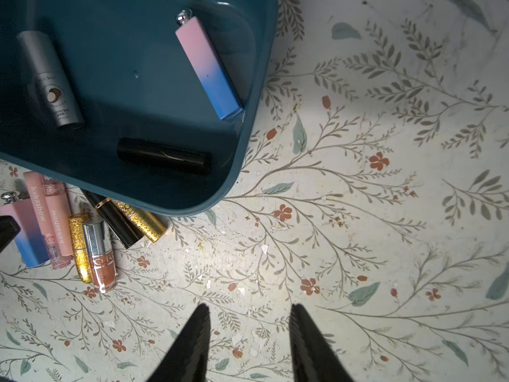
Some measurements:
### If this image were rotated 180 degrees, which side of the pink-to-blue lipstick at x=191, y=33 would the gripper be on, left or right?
left

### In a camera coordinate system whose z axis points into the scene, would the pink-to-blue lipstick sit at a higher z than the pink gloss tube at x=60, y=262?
no

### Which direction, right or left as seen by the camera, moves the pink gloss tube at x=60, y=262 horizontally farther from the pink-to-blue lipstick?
left

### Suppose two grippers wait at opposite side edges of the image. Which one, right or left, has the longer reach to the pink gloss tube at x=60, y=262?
right

